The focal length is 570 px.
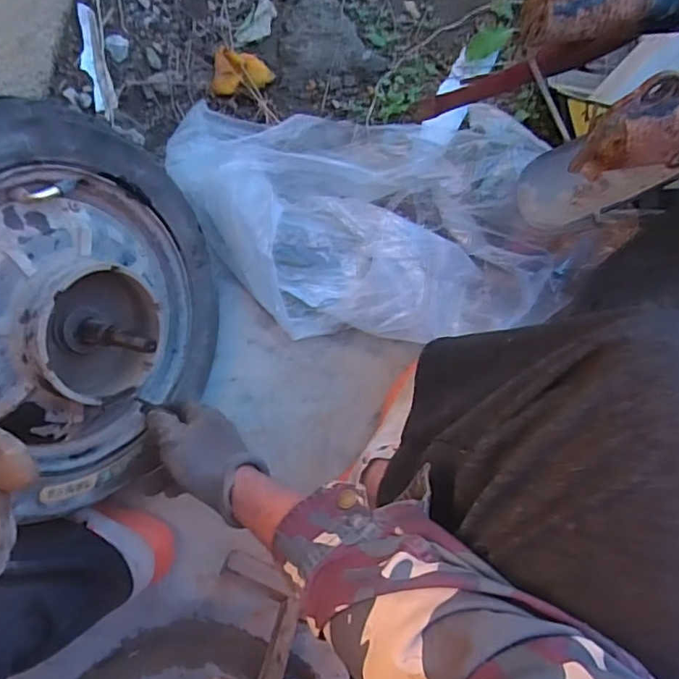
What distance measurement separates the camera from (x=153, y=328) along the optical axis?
54.0cm

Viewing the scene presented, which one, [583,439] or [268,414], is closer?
[583,439]

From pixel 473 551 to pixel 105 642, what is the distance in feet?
1.793

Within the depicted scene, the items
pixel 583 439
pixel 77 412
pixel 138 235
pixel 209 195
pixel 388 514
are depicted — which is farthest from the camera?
pixel 209 195

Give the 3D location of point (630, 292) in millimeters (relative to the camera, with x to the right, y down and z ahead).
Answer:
(282, -44, 554)

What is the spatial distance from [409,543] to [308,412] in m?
0.387

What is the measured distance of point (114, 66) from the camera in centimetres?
74.2

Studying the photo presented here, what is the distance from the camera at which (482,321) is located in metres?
0.712

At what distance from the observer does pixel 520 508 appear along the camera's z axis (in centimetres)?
32.7

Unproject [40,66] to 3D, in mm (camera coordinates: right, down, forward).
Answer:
(-348, -315, 693)

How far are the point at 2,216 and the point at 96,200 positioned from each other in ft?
0.292

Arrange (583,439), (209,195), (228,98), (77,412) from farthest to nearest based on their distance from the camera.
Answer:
(228,98) → (209,195) → (77,412) → (583,439)

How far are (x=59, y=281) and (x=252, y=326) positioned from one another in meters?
0.276

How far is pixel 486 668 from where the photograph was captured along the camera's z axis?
26.8 cm

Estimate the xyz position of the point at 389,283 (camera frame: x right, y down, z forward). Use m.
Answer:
(0.060, -0.066, 0.695)

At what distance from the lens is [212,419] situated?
525mm

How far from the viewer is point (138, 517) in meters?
0.649

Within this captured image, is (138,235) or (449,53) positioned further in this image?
(449,53)

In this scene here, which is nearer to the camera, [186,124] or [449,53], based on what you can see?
[186,124]

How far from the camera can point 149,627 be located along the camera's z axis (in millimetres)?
677

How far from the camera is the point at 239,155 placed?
0.652 meters

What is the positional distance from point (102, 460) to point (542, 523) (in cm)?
42.2

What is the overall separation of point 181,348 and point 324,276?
196 millimetres
